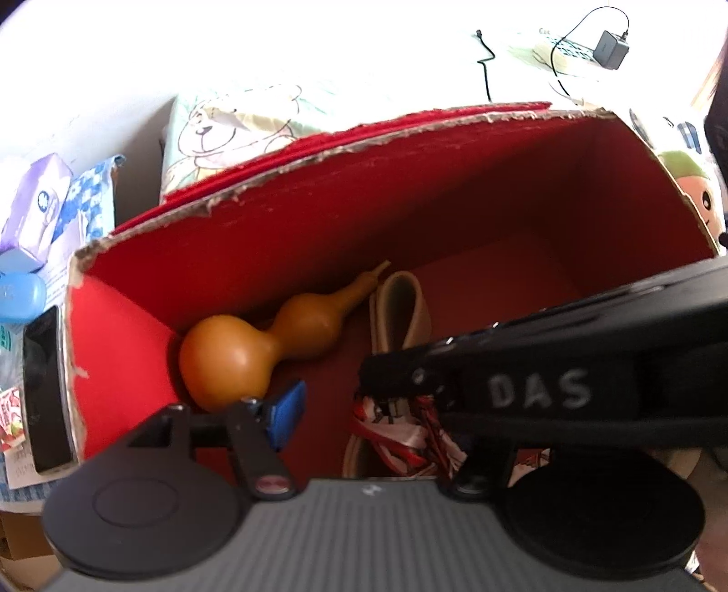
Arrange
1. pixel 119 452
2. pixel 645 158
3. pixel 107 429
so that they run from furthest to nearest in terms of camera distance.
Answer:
pixel 645 158, pixel 107 429, pixel 119 452

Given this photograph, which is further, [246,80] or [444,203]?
[246,80]

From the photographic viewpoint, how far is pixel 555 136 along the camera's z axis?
0.493 ft

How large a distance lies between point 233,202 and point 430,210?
103 millimetres

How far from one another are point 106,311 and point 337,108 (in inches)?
12.27

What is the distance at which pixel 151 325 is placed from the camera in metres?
0.16

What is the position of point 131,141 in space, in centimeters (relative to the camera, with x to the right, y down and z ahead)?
(-38.7, -25.5, 38.7)

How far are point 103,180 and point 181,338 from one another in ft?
1.01

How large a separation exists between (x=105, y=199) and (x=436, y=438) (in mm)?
425

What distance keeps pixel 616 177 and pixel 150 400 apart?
0.29 metres

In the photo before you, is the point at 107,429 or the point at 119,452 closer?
the point at 119,452

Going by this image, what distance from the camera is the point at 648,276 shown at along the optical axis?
164 mm

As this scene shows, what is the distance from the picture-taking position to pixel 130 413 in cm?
11.0

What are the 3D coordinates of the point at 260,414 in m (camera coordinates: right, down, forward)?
(-0.036, 0.035, 0.098)

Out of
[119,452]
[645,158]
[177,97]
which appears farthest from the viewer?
[177,97]

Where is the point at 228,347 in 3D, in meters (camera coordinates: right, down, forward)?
(-0.076, 0.023, 0.163)

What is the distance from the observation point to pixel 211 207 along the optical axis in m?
0.11

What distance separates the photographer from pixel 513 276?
236 mm

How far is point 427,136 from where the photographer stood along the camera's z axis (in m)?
0.13

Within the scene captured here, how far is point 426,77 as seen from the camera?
35.8 centimetres

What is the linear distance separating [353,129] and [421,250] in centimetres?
10.8

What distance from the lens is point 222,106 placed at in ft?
1.08

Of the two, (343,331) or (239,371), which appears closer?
(239,371)
